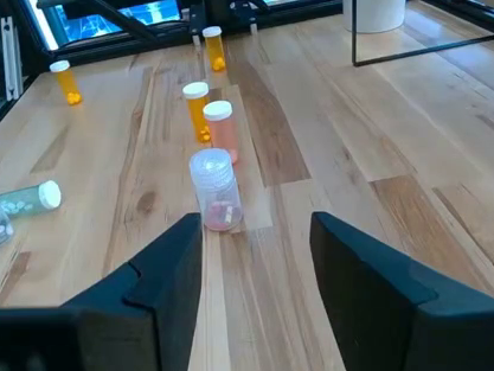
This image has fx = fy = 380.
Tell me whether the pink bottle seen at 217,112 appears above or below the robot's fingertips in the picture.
Above.
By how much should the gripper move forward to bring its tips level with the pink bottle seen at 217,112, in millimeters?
244 mm.
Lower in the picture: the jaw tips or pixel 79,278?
Pixel 79,278.
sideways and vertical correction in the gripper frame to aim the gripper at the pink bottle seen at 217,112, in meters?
0.020 m to the left / 0.023 m down.
